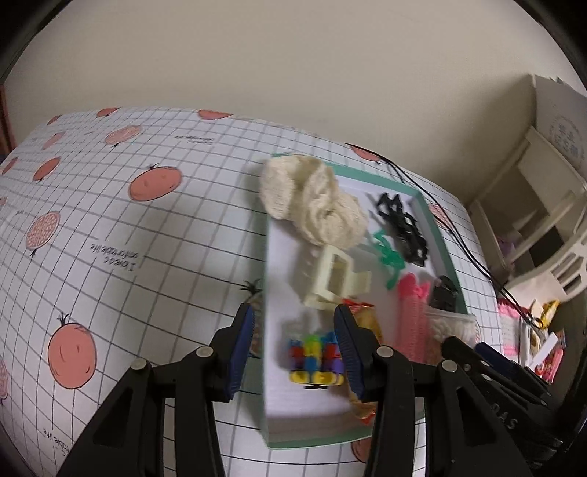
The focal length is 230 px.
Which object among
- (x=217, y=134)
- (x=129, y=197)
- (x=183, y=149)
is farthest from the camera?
(x=217, y=134)

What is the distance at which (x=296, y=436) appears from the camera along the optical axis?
0.129 m

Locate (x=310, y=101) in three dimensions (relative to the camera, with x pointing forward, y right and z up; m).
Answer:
(0.351, 0.033, 0.282)

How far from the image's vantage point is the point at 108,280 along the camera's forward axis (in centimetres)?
15.7

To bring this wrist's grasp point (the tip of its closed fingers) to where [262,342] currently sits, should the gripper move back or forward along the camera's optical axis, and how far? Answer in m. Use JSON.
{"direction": "forward", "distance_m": 0.020}

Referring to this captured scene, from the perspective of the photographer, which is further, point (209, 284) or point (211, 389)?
point (209, 284)

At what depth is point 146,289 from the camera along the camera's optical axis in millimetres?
165

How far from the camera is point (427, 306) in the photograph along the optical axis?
188 mm

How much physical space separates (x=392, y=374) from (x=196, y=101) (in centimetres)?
49.3

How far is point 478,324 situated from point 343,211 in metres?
0.263

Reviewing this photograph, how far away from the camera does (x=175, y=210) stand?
21.5 centimetres

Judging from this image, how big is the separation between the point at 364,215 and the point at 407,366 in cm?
18.1

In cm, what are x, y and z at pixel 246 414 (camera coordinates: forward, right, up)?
(13.5, -3.4, -12.1)

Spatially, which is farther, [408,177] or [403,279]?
[408,177]

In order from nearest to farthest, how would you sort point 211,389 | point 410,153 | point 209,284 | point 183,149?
point 211,389 → point 209,284 → point 183,149 → point 410,153

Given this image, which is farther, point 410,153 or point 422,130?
point 410,153

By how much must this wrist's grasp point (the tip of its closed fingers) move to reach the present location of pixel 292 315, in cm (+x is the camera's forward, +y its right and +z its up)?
(5.5, 0.0, -1.8)

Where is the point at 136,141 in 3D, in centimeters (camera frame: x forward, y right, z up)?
(26.4, -24.9, 17.7)

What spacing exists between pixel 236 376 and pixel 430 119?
50.6 centimetres

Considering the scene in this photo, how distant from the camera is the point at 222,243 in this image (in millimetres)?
209

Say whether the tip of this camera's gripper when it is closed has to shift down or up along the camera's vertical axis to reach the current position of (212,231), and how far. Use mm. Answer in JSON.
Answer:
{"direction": "up", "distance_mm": 55}

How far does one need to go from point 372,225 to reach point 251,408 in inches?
9.37

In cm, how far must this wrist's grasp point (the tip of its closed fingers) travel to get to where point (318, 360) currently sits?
4.1

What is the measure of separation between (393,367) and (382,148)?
460 mm

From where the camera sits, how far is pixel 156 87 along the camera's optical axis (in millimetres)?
306

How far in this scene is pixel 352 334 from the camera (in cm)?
8.8

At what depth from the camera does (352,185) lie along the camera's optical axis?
29.5 centimetres
